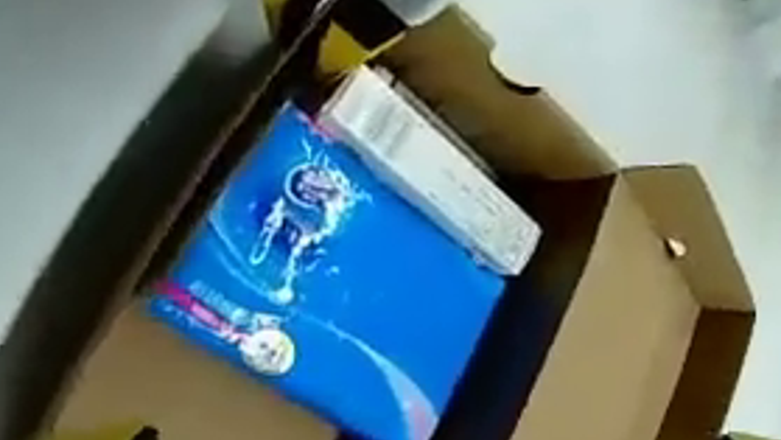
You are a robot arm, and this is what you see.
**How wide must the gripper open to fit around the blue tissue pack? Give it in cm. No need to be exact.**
Probably around 9 cm.

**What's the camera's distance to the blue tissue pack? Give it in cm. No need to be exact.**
I'd estimate 22 cm.

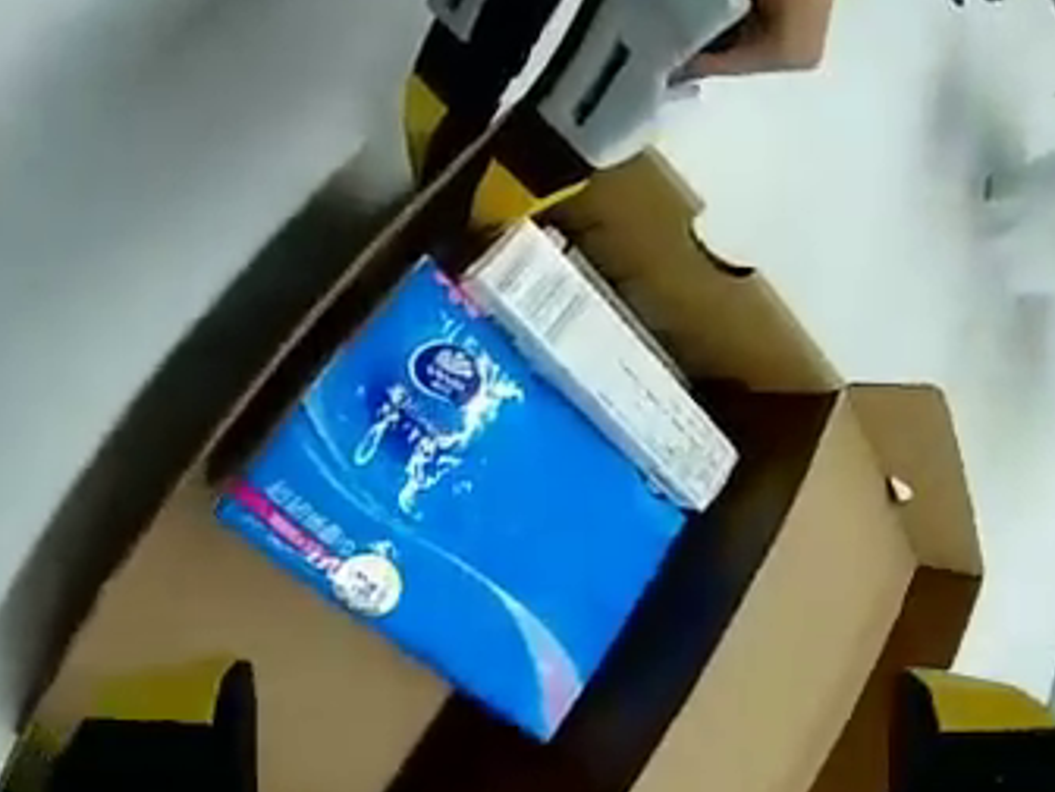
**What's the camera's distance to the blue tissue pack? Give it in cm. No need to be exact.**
I'd estimate 19 cm.

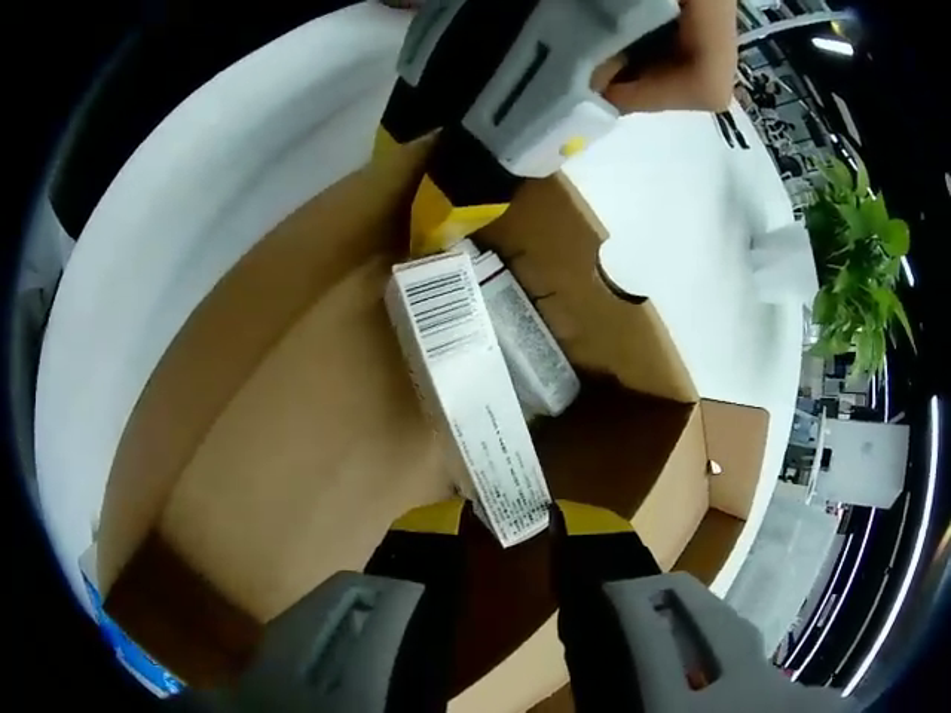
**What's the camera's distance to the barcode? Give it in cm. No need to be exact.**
I'd estimate 10 cm.

